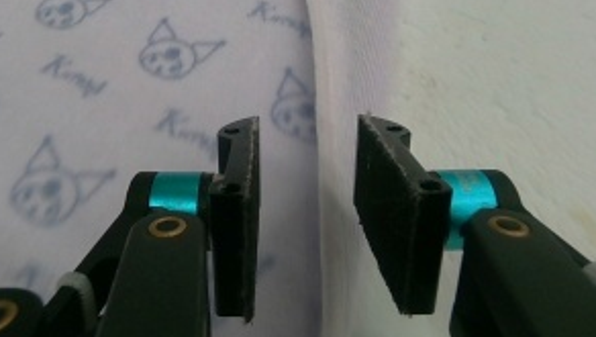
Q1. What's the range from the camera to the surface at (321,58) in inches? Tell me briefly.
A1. Around 5.9 in.

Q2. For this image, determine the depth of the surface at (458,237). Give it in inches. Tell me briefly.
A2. It's roughly 3.0 in from the lens.

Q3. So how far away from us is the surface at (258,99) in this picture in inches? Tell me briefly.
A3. 5.7 in from the camera.

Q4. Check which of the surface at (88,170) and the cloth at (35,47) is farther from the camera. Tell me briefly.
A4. The cloth at (35,47) is deeper.

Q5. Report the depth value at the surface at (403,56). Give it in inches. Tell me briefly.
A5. Approximately 6.1 in.

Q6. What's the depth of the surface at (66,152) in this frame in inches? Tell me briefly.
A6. I'd estimate 5.3 in.

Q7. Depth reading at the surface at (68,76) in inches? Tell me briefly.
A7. Somewhere near 5.9 in.

